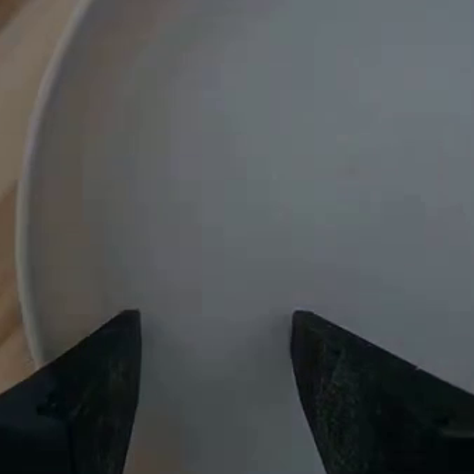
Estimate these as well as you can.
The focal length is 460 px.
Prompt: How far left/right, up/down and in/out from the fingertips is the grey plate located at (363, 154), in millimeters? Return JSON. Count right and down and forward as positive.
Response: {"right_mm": 31, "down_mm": -42, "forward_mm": 9}

